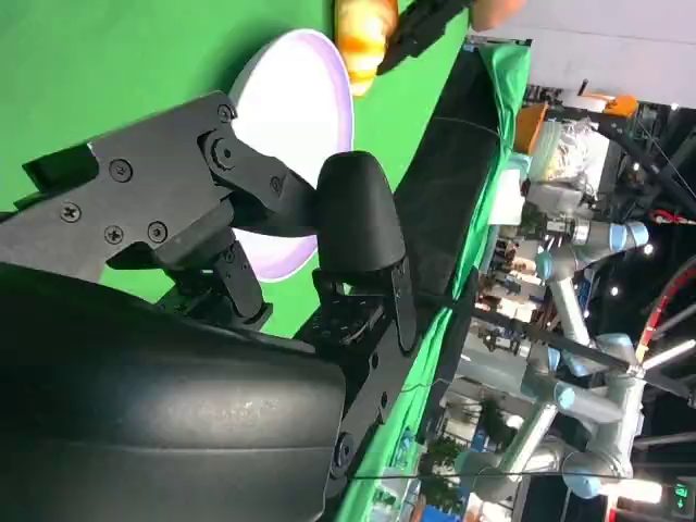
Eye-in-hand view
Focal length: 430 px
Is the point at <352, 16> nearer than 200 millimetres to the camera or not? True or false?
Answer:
false
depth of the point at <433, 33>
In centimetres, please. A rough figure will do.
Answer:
37 centimetres
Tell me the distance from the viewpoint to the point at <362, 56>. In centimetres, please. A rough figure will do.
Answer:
36 centimetres
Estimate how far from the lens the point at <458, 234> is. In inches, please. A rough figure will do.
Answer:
38 inches
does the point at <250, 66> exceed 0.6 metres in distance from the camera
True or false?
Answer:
false
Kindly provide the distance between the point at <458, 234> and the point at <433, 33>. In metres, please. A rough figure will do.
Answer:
0.63 metres
